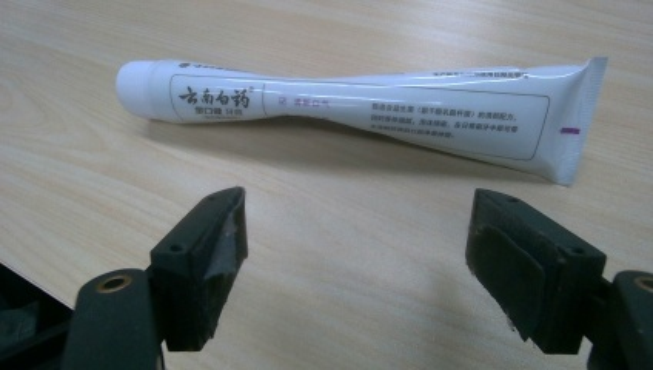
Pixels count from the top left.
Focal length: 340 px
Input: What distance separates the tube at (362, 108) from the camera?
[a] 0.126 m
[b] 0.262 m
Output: a
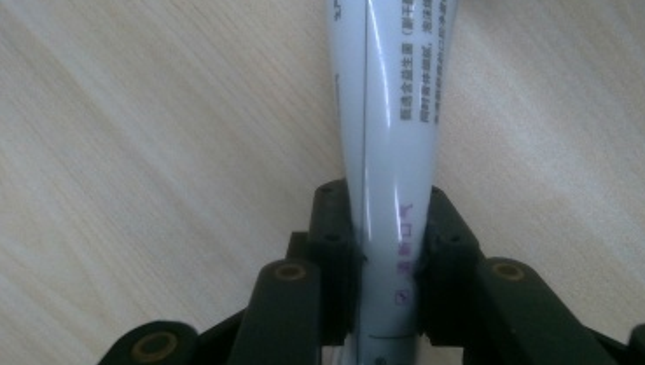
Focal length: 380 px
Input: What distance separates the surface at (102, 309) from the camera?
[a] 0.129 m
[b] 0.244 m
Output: a
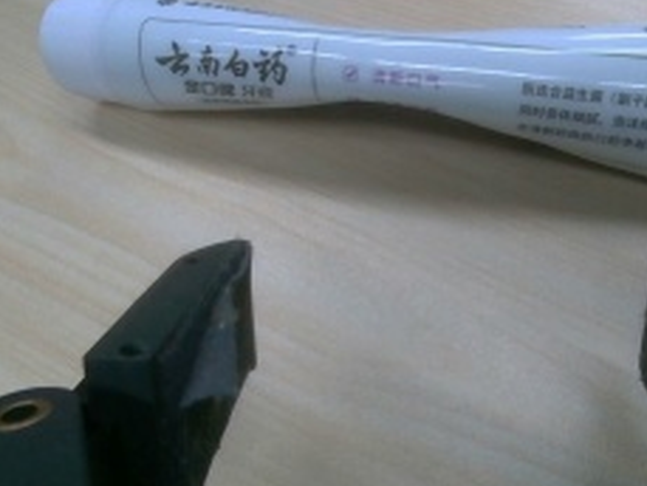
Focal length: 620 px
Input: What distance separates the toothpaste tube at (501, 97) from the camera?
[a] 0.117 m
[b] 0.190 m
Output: a
